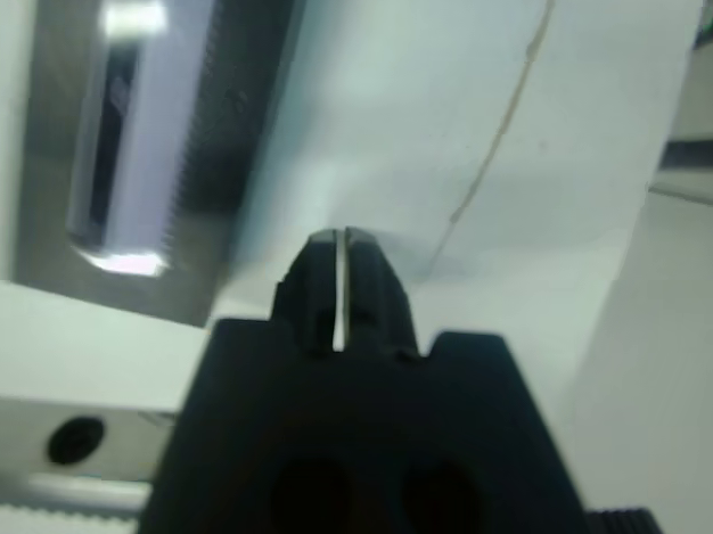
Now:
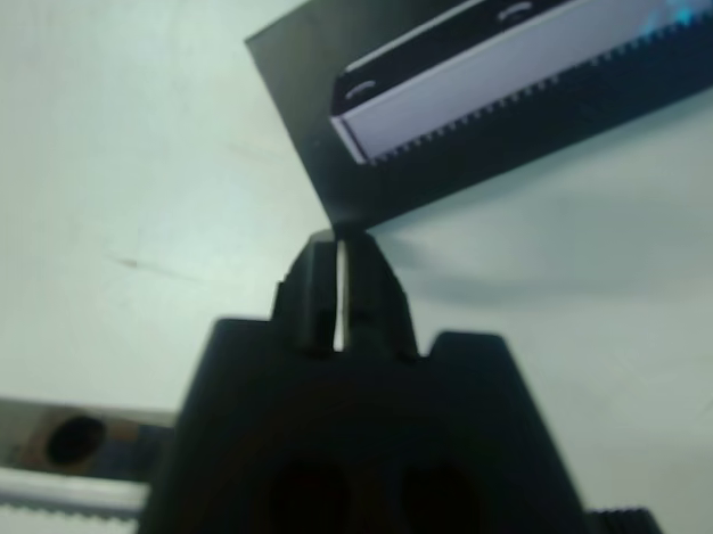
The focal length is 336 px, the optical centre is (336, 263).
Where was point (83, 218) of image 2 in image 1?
out of view
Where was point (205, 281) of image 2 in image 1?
out of view
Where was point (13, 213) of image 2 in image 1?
out of view
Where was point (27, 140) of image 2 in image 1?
out of view
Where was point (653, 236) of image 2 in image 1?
[299, 113]
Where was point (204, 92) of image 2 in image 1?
out of view
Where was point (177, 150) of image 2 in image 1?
out of view
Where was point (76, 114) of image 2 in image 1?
out of view
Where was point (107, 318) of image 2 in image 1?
out of view
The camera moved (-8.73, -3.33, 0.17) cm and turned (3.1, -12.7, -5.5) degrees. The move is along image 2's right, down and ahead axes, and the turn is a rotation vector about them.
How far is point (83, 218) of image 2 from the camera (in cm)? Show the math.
Match in image 1: out of view, so can't triangulate
Estimated depth ~ 12.2 cm
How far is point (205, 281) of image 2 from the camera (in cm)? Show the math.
Match in image 1: out of view, so can't triangulate
Estimated depth ~ 12.9 cm
